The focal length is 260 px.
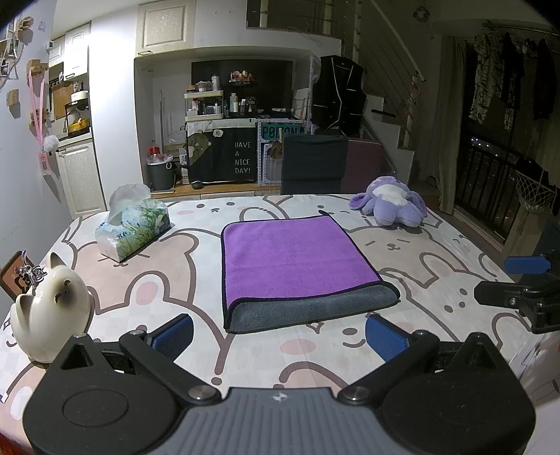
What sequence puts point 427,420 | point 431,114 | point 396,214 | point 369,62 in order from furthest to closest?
1. point 431,114
2. point 369,62
3. point 396,214
4. point 427,420

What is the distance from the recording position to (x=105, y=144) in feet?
5.622

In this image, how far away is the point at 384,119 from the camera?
2.058m

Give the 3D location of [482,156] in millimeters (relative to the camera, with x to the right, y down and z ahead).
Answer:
(2288, -1109, 2123)

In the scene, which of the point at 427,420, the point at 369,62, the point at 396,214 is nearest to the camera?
the point at 427,420

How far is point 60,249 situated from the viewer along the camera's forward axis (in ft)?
1.688

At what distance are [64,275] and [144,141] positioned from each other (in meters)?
2.089

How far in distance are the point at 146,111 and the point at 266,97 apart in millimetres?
1131

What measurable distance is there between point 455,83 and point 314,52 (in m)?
1.872

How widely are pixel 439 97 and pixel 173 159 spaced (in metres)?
3.072

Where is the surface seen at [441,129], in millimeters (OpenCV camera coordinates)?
(1964, -1520, 2440)

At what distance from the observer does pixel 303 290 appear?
17.54 inches

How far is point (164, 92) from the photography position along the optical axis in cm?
194.8

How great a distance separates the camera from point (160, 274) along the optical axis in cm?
46.6

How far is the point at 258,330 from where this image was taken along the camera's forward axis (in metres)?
0.373

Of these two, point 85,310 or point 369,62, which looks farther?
point 369,62

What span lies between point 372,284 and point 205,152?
2.044m

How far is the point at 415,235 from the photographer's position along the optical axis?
0.639 m

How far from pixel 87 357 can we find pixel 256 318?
0.308 meters

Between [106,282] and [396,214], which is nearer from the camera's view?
[106,282]

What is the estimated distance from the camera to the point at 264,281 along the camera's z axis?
18.06 inches

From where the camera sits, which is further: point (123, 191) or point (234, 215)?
point (234, 215)

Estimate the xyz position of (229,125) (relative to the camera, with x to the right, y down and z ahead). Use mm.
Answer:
(-417, -1086, 1974)
